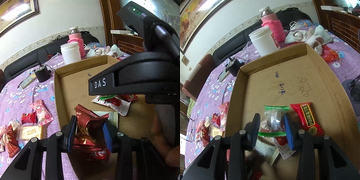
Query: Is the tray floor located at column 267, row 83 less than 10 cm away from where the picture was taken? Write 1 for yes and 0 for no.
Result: 0
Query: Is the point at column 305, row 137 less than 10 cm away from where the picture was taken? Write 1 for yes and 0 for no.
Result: 1
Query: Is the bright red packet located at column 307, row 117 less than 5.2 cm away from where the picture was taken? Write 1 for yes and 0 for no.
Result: 0
